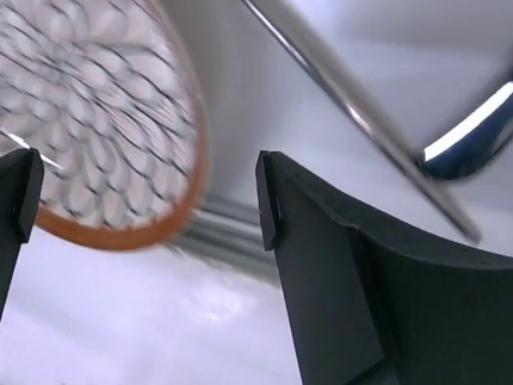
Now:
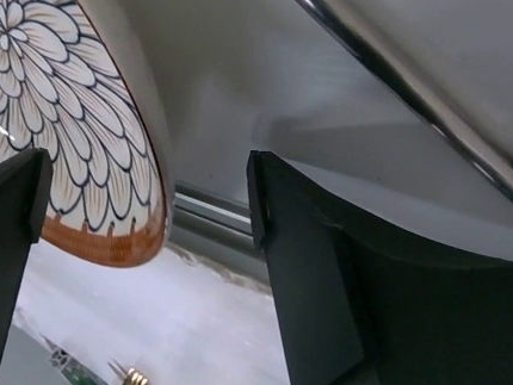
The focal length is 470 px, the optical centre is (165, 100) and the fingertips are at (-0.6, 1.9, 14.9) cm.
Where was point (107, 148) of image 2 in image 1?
[128, 158]
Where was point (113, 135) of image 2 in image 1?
[136, 147]
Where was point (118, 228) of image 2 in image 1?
[138, 222]
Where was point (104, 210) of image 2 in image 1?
[121, 209]
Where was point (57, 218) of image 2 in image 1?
[73, 219]
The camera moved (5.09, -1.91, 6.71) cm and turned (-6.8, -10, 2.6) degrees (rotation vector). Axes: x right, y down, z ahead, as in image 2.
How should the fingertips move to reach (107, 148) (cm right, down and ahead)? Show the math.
In image 1: (128, 158)
Lens distortion: small
Corrected for the turn = (128, 158) rotated by (6.8, 10, -2.6) degrees = (212, 102)
Shift in x = 212 - 107 = 105 px
Pixels from centre = 212 - 165 = 47 px
Depth = (focal length * move right - pixels from centre * move ahead) / shift = (470 * 5.09 - 47 * 6.71) / 105 = (2392.3 - 315.37) / 105 = 2076.93 / 105 = 19.8 cm
Right of the camera = (x - centre x) * depth / focal length = (107 - 165) * 19.8 / 470 = -2.4 cm
Down from the camera = (y - centre y) * depth / focal length = (148 - 100) * 19.8 / 470 = 2.0 cm
Offset = (right, down, depth) - fingertips = (-2.4, 2.0, 19.8) - (-0.6, 1.9, 14.9) = (-1.8, 0.1, 4.9) cm
Between the fingers? no
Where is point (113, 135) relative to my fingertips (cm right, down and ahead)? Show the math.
In image 1: (136, 147)
Lens distortion: small
Corrected for the turn = (136, 147) rotated by (6.8, 10, -2.6) degrees = (219, 90)
Shift in x = 219 - 113 = 106 px
Pixels from centre = 219 - 165 = 54 px
Depth = (focal length * move right - pixels from centre * move ahead) / shift = (470 * 5.09 - 54 * 6.71) / 106 = (2392.3 - 362.34) / 106 = 2029.96 / 106 = 19.2 cm
Right of the camera = (x - centre x) * depth / focal length = (113 - 165) * 19.2 / 470 = -2.1 cm
Down from the camera = (y - centre y) * depth / focal length = (135 - 100) * 19.2 / 470 = 1.4 cm
Offset = (right, down, depth) - fingertips = (-2.1, 1.4, 19.2) - (-0.6, 1.9, 14.9) = (-1.5, -0.5, 4.3) cm
Between the fingers? no
